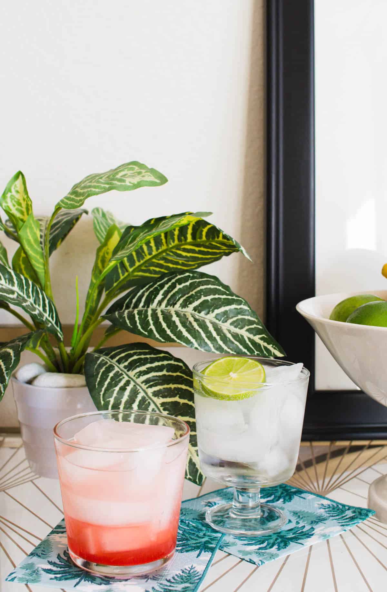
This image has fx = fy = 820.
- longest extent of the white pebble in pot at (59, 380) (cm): 4
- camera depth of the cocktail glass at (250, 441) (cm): 58
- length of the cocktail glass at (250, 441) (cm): 13
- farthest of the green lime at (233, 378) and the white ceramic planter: white ceramic planter
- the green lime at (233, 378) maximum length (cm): 5
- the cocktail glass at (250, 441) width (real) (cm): 7
